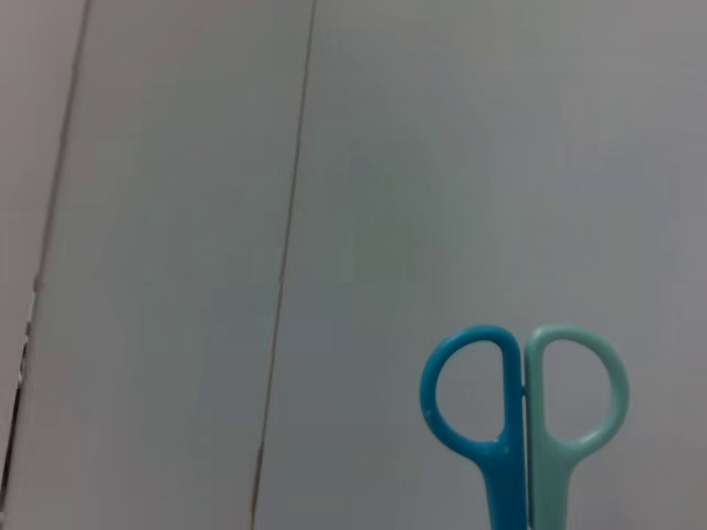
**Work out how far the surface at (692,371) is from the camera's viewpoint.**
32.6 centimetres

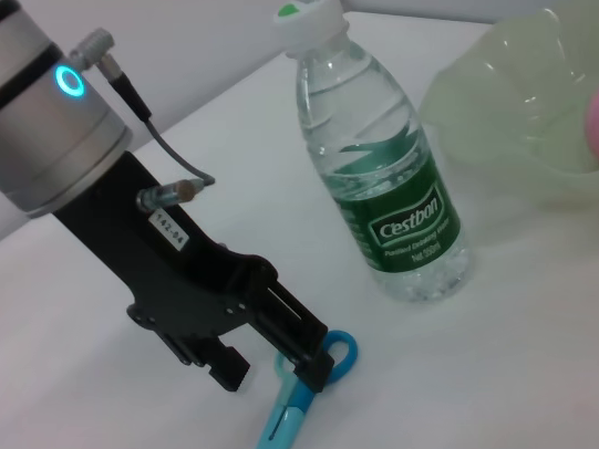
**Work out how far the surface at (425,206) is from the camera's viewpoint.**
35.1 centimetres

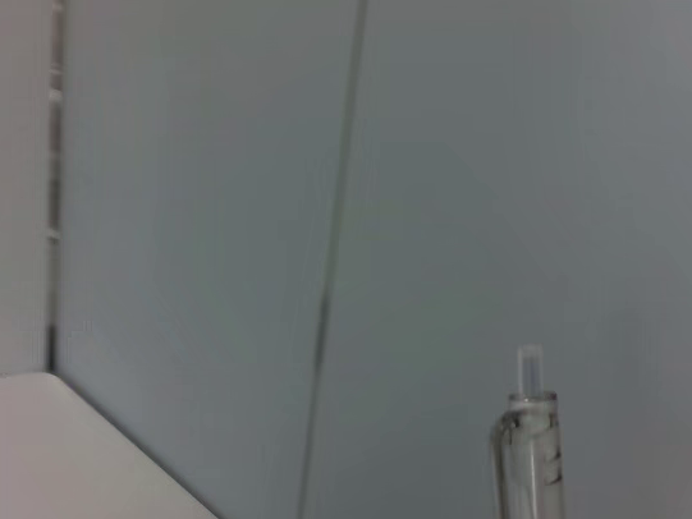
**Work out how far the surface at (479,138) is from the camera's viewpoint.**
37.0 centimetres

